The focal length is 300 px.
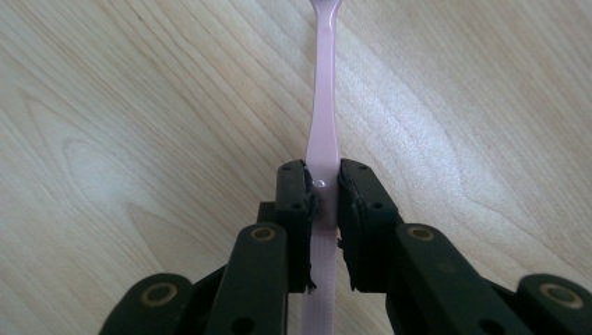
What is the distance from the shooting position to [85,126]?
14.5cm

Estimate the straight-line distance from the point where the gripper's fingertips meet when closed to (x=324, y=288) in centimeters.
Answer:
3.6

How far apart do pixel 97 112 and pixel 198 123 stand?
50mm

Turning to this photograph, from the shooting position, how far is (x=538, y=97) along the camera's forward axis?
0.134 m

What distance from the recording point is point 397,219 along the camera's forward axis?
0.075 meters

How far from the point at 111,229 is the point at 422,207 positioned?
0.496 feet

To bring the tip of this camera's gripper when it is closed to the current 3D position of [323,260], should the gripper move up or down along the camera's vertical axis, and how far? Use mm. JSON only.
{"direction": "down", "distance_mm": 23}

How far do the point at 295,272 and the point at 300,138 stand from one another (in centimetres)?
7.5

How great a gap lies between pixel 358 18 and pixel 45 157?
0.163m

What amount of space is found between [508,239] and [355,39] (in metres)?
0.117

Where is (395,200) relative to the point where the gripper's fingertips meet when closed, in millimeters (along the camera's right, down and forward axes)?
(38, 9, 29)

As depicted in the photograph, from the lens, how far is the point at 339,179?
93 mm

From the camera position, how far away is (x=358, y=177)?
8.9 centimetres

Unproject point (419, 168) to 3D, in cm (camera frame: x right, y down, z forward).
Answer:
(5.7, 0.0, 14.0)

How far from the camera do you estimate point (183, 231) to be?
0.484ft

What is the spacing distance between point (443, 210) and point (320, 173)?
7.9 centimetres

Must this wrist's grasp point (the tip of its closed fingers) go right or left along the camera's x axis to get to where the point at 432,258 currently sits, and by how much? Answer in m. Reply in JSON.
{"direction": "right", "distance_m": 0.019}

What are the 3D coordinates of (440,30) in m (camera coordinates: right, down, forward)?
(0.064, -0.061, 0.133)

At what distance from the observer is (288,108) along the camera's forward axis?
140 mm

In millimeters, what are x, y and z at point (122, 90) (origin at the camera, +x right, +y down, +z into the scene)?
(-82, -36, 142)

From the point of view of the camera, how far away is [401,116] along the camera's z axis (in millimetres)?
138

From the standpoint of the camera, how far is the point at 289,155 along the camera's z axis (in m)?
0.142
